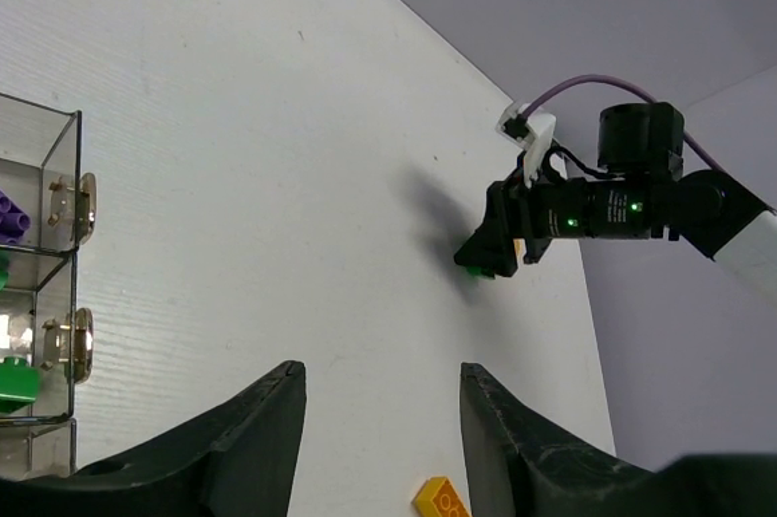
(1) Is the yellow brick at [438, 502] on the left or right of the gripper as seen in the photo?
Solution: Right, no doubt.
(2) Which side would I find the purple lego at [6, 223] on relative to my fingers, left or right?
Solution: I'm going with left.
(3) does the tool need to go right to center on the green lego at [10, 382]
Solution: no
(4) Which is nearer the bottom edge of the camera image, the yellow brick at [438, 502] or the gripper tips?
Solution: The yellow brick at [438, 502] is closer to the bottom edge than the gripper tips.
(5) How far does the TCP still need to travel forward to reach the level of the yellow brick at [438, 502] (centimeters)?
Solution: The yellow brick at [438, 502] is 8.2cm ahead.
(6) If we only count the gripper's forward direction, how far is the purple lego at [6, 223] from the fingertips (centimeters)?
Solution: Looks like 13.1cm.
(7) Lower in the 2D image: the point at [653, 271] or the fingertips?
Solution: In the 2D image, the fingertips appear lower than the point at [653, 271].
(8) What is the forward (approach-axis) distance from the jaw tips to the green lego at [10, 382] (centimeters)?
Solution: 4.4cm from the fingertips.
